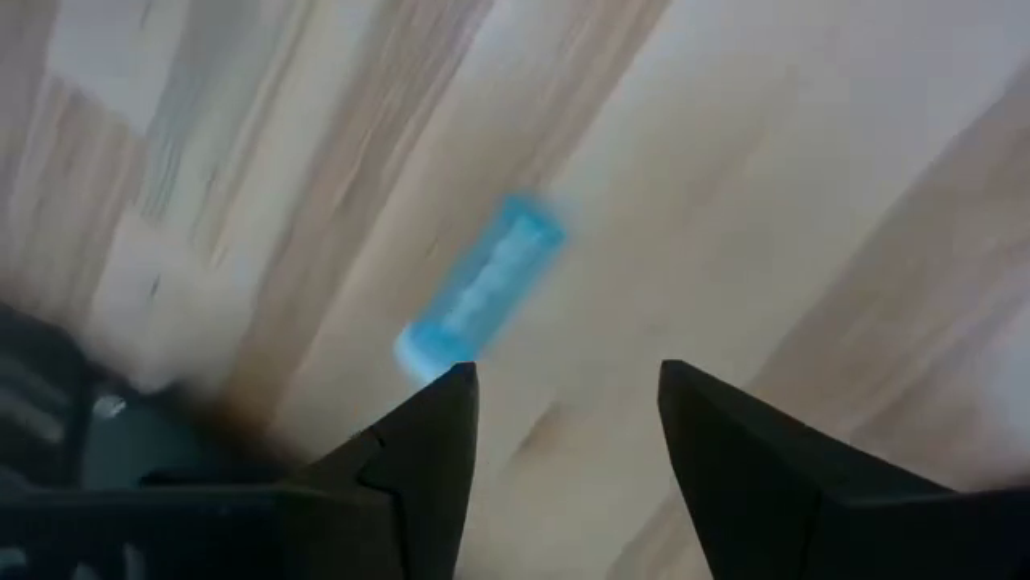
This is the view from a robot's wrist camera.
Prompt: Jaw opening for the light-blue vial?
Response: approx. 2.5cm

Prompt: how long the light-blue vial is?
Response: approx. 7.8cm

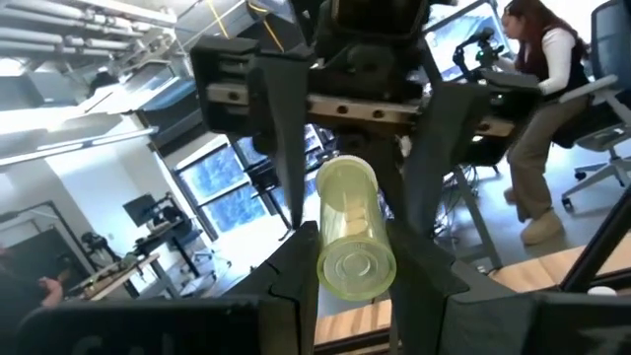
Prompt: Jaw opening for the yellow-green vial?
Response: approx. 2.0cm

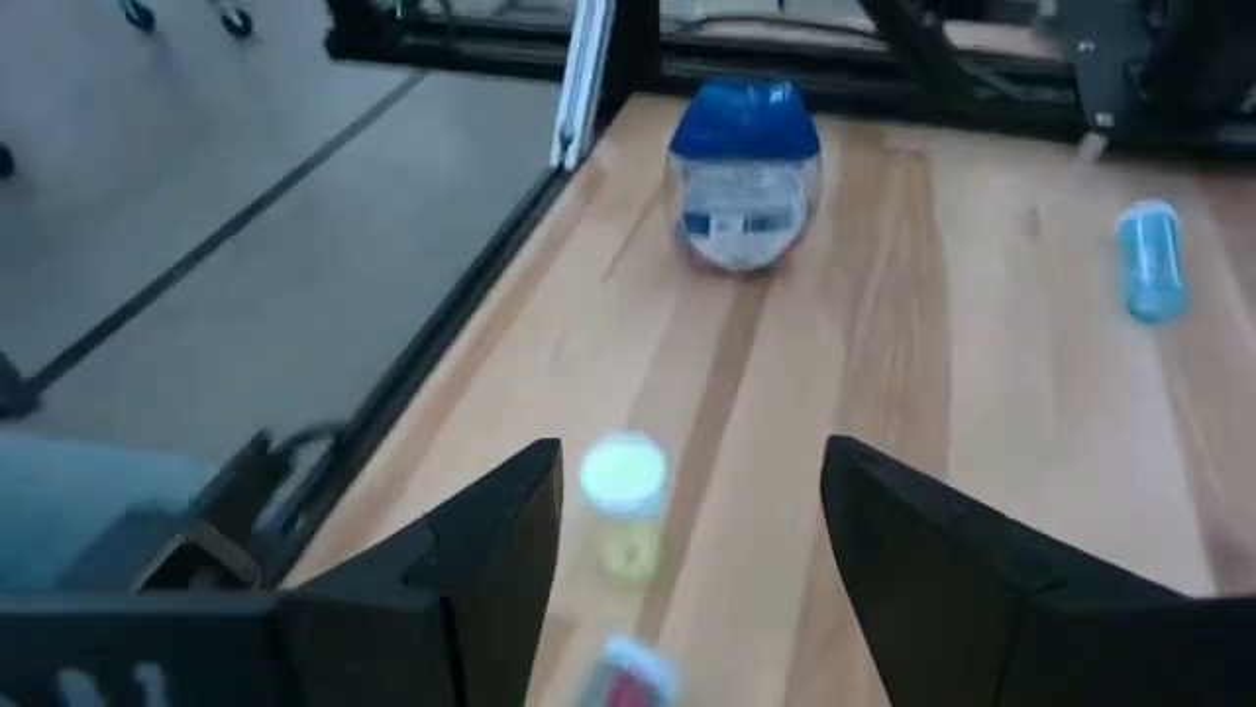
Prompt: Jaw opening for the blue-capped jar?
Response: approx. 6.7cm

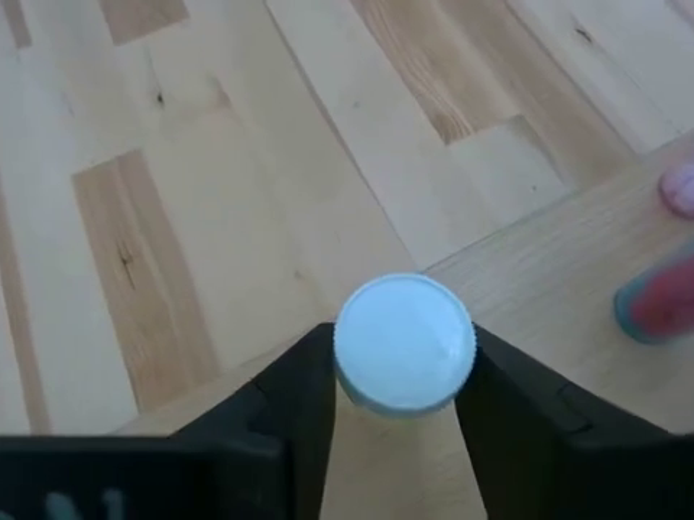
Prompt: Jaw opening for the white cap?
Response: approx. 2.8cm

